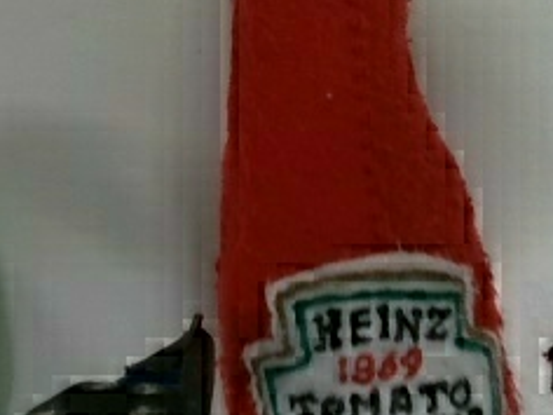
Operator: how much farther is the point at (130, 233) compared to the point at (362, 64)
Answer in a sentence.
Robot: That's about 3.6 cm.
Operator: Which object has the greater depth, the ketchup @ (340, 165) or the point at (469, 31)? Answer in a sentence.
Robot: The point at (469, 31) sits farther back.
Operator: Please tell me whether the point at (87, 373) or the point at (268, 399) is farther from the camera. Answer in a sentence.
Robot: The point at (87, 373), it's more distant.
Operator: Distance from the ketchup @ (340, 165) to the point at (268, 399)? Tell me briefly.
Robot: ~5.3 cm
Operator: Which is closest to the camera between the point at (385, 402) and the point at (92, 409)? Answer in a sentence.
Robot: The point at (92, 409) is nearer the lens.
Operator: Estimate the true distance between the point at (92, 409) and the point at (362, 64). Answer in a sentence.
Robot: It's about 9.7 cm.
